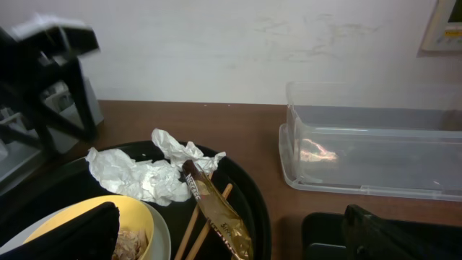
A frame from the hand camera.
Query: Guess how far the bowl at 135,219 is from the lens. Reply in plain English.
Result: From where the picture was taken, the bowl at 135,219 is about 257 millimetres away.
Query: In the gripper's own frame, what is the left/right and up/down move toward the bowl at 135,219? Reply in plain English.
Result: Aligning the claw with the bowl at 135,219 in the tool frame takes 104 millimetres left and 126 millimetres down.
